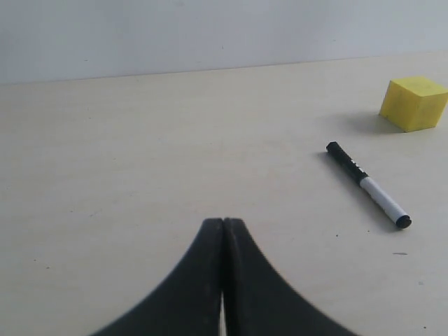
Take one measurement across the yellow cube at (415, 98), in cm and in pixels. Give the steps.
True size: about 8.8 cm
Opposite edges: (401, 127), (425, 78)
Apparent size = sqrt((425 - 401)^2 + (127 - 78)^2) = 55 px
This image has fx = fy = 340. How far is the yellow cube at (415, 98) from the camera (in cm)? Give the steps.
Distance = focal length * true size / apparent size = 340 * 8.8 / 55 = 54.4 cm
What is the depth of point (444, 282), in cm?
30.5
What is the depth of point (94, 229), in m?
0.342
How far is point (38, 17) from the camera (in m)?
0.561
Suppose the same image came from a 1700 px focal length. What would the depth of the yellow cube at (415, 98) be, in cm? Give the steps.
Distance = focal length * true size / apparent size = 1700 * 8.8 / 55 = 272.0 cm
